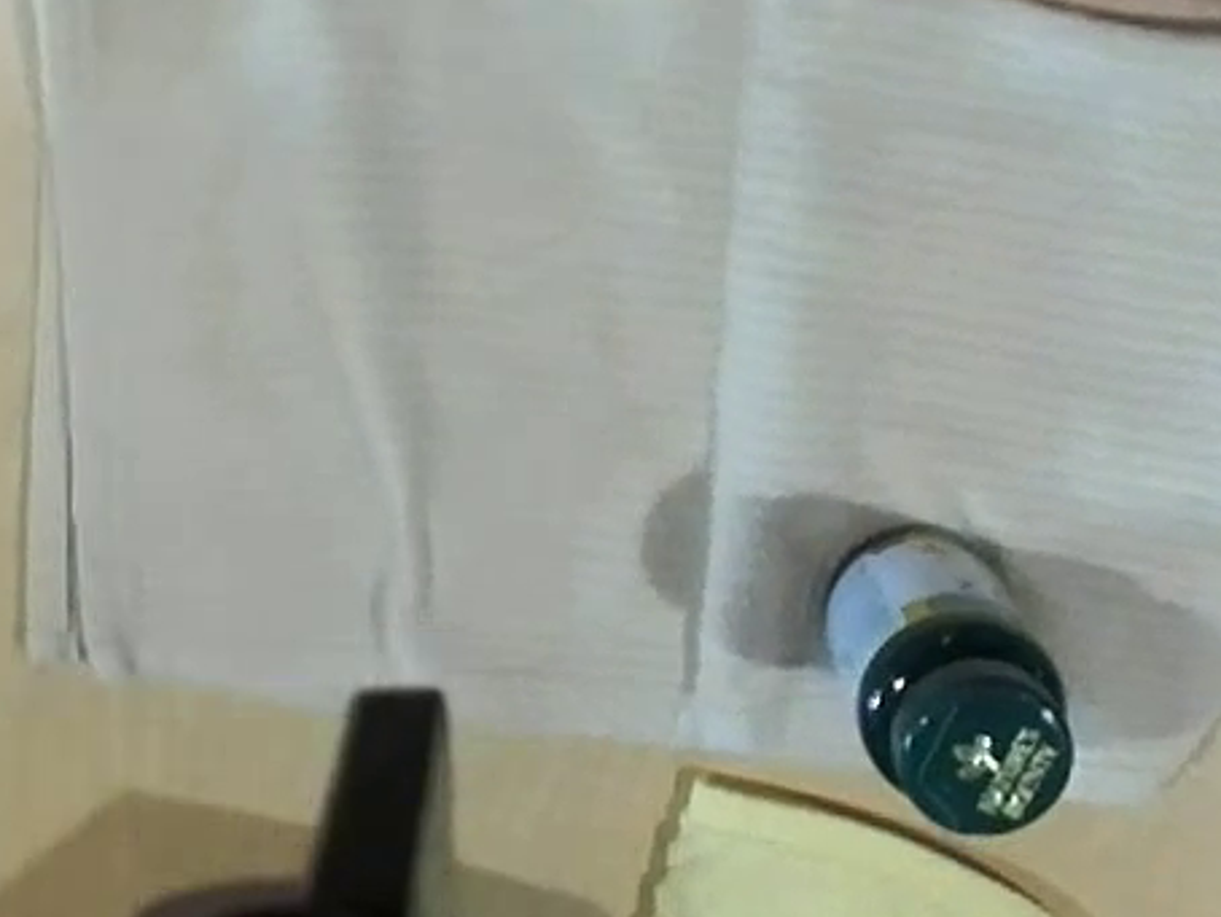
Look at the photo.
Input: Return the name of the smaller real object: the small dark bottle or the whitish-cream cloth near column 630, row 262. Format: JSON
Output: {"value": "small dark bottle"}
Input: When the whitish-cream cloth near column 630, row 262 is moved to the small dark bottle, is the motion up or down in the image? Format: JSON
Output: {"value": "down"}
Input: Which way across the photo must the whitish-cream cloth near column 630, row 262 be dragged so that it reaches the small dark bottle? Answer right or left. Format: JSON
Output: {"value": "right"}
